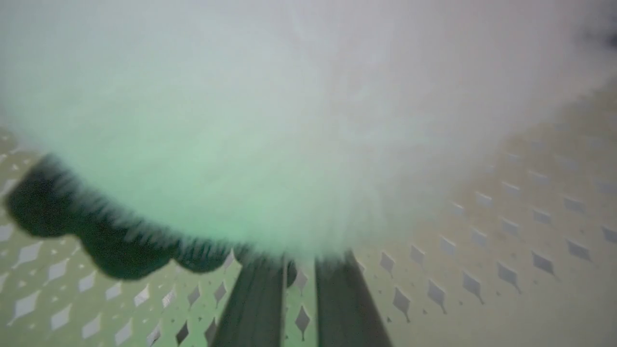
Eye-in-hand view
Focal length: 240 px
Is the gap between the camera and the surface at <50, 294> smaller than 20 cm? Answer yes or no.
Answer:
yes
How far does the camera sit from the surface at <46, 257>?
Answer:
9.7 cm
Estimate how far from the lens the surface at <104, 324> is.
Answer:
9.2 cm
